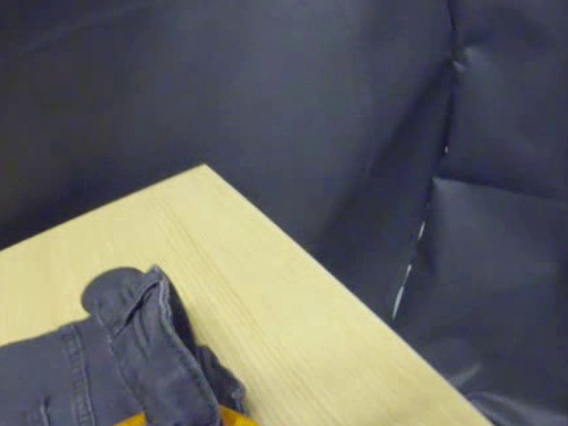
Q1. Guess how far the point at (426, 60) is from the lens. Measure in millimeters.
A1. It's about 540 millimeters away.

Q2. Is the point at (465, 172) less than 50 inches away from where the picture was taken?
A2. Yes.

